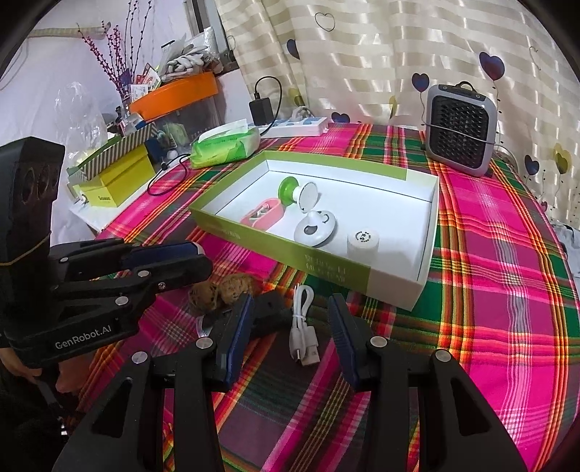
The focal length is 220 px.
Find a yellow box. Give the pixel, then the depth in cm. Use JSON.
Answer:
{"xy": [116, 181], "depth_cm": 38.3}

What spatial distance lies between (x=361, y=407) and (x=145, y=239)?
31.5cm

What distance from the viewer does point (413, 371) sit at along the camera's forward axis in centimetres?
6.1

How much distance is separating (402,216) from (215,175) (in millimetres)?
310

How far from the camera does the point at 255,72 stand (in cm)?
44.8

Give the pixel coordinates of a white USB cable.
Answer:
(302, 326)

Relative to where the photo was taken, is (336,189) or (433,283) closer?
(433,283)

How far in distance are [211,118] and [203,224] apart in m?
0.514

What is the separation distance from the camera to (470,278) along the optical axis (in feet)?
0.465

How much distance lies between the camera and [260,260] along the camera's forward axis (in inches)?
8.01

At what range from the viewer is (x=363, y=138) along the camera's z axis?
1.266ft

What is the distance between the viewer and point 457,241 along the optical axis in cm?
17.2

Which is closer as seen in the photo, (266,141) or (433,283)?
(433,283)

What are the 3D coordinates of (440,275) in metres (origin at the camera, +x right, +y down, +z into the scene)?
(0.125, 0.026, 0.152)

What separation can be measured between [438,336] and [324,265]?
10.0 centimetres

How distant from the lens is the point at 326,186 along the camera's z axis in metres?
0.268

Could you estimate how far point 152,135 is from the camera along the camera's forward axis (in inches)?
16.92

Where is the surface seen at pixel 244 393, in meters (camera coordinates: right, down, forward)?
(-0.029, 0.097, 0.120)

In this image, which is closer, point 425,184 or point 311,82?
point 425,184
